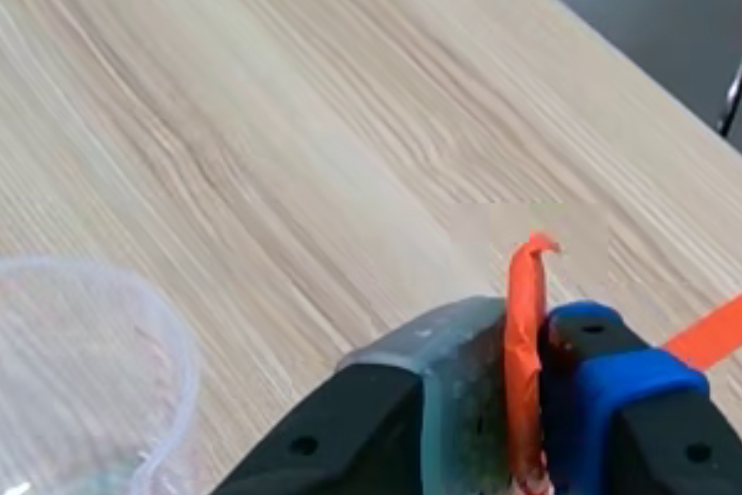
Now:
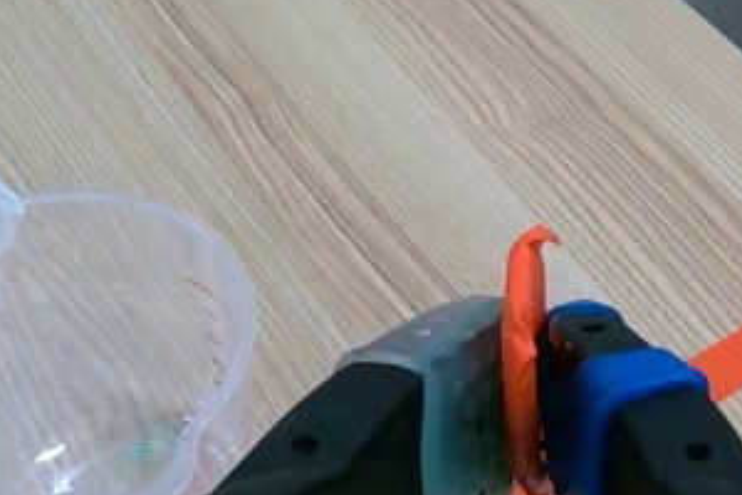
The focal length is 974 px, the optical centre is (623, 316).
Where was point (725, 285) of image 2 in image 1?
[640, 308]
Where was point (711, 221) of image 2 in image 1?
[626, 248]
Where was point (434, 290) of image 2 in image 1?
[369, 326]
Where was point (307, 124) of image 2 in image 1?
[248, 170]
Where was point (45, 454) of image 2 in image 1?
[11, 492]
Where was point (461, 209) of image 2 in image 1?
[393, 245]
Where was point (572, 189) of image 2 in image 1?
[497, 222]
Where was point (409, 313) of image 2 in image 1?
[346, 345]
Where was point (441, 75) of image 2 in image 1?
[373, 118]
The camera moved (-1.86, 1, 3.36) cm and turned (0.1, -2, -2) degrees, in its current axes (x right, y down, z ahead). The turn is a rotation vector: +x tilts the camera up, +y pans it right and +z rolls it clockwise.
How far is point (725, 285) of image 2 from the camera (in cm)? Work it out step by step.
Same point in image 1: (640, 308)
Lens distortion: small
Corrected for the turn = (640, 308) rotated by (-0.1, 2, 2) degrees = (674, 311)
Disparity in x = 674 − 725 = -51 px
Pixels from centre = 674 − 623 = 51 px
Depth = (focal length × move right − pixels from centre × move ahead) / disparity = (974 × (-1.86) − 51 × 3.36) / (-51) = (-1811.64 − 171.36) / (-51) = -1983 / (-51) = 38.9 cm
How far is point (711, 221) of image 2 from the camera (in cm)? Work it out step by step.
Same point in image 1: (626, 248)
Lens distortion: small
Corrected for the turn = (626, 248) rotated by (-0.1, 2, 2) degrees = (662, 250)
Disparity in x = 662 − 711 = -49 px
Pixels from centre = 662 − 623 = 39 px
Depth = (focal length × move right − pixels from centre × move ahead) / disparity = (974 × (-1.86) − 39 × 3.36) / (-49) = (-1811.64 − 131.04) / (-49) = -1942.68 / (-49) = 39.6 cm
